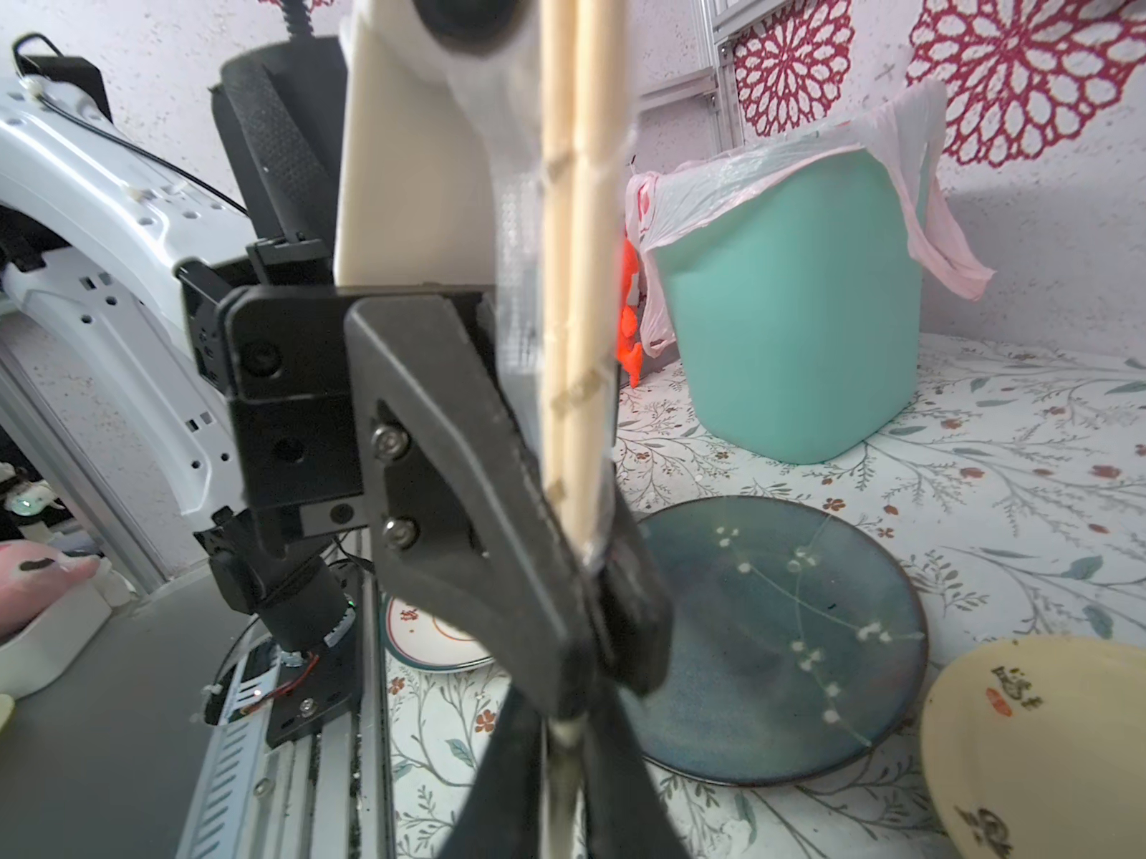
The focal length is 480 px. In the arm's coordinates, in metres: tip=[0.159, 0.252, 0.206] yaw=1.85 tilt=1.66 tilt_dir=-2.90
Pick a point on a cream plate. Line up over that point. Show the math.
Cream plate: pixel (427, 642)
Where the gripper would land: (565, 694)
Gap right in the picture ≈ -0.173 m
Gap up in the picture ≈ 0.233 m
Picture right, in the arm's axes = (cos(yaw), sin(yaw)) = (cos(1.85), sin(1.85)) = (-0.276, 0.961)
Picture up, in the arm's axes = (-sin(yaw), cos(yaw)) = (-0.961, -0.276)
Move = gap right × picture right + gap up × picture up = -0.173 × (-0.276, 0.961) + 0.233 × (-0.961, -0.276) = (-0.176, -0.231) m
Target = tip + move = (0.159, 0.252) + (-0.176, -0.231) = (-0.017, 0.021) m
Length of the move = √((-0.176)² + (-0.231)²) = 0.290 m
Lined up before the move (within 0.02 m)? 0.290 ≥ 0.02, so no
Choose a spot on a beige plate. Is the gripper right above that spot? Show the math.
Beige plate: pixel (1091, 744)
Where the gripper would land: (565, 694)
Gap right in the picture ≈ 0.190 m
Gap up in the picture ≈ 0.085 m (as if seen from straight overhead; perspective puts the point's pixel below the landing spot)
Picture right, in the arm's axes = (cos(yaw), sin(yaw)) = (cos(1.85), sin(1.85)) = (-0.276, 0.961)
Picture up, in the arm's axes = (-sin(yaw), cos(yaw)) = (-0.961, -0.276)
Move = gap right × picture right + gap up × picture up = 0.190 × (-0.276, 0.961) + 0.085 × (-0.961, -0.276) = (-0.134, 0.159) m
Target = tip + move = (0.159, 0.252) + (-0.134, 0.159) = (0.025, 0.411) m
Length of the move = √((-0.134)² + 0.159²) = 0.208 m
Lined up (within 0.02 m)? 0.208 ≥ 0.02, so no
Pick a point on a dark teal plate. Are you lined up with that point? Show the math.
Dark teal plate: pixel (799, 621)
Where the gripper would land: (565, 694)
Gap right in the picture ≈ 0.100 m
Gap up in the picture ≈ 0.175 m
Picture right, in the arm's axes = (cos(yaw), sin(yaw)) = (cos(1.85), sin(1.85)) = (-0.276, 0.961)
Picture up, in the arm's axes = (-sin(yaw), cos(yaw)) = (-0.961, -0.276)
Move = gap right × picture right + gap up × picture up = 0.100 × (-0.276, 0.961) + 0.175 × (-0.961, -0.276) = (-0.196, 0.048) m
Target = tip + move = (0.159, 0.252) + (-0.196, 0.048) = (-0.037, 0.300) m
Length of the move = √((-0.196)² + 0.048²) = 0.202 m
Lined up (within 0.02 m)? 0.202 ≥ 0.02, so no
